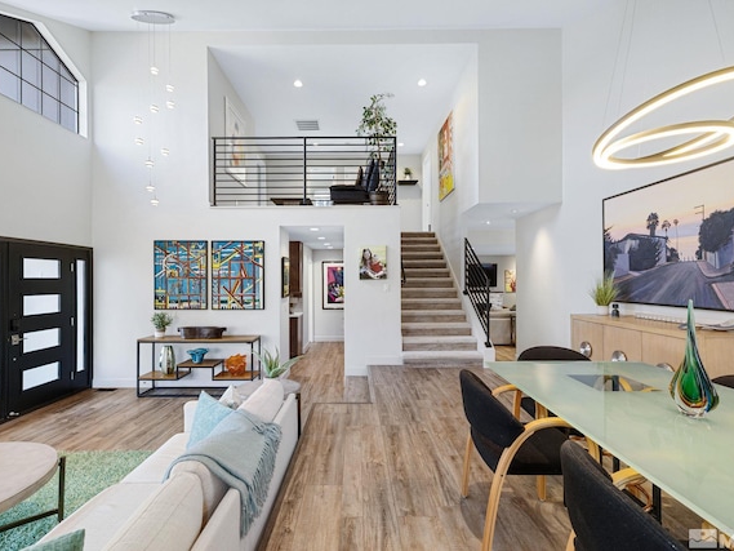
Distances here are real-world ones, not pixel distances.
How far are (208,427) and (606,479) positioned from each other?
6.17 feet

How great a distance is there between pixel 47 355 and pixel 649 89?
7.50m

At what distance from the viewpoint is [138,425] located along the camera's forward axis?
4.10 metres

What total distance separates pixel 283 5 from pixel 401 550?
19.5 ft

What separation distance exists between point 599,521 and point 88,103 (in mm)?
7091

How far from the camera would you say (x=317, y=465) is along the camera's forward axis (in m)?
2.85

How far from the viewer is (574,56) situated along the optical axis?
5.14 metres

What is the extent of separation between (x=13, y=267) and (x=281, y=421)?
13.1 feet

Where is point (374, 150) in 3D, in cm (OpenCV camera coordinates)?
(13, -230, 698)

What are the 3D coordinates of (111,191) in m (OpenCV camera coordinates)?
(-3.76, -1.23, 5.45)

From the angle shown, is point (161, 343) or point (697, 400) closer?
point (697, 400)

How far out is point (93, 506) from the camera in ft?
6.20

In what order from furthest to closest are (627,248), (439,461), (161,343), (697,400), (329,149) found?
1. (329,149)
2. (161,343)
3. (627,248)
4. (439,461)
5. (697,400)

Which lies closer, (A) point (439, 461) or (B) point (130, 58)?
(A) point (439, 461)

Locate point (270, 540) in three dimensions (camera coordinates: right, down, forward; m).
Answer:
(-0.52, 1.42, 2.02)

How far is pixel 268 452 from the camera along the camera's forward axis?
1.98 metres

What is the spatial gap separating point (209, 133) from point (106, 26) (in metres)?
1.99

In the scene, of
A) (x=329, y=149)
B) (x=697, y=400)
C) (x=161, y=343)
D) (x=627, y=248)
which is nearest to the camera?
(x=697, y=400)

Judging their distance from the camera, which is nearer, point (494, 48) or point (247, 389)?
point (247, 389)

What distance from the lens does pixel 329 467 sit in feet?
9.23

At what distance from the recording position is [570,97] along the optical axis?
5.21m

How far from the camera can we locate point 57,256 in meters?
4.82

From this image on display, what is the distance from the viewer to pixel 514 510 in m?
2.33
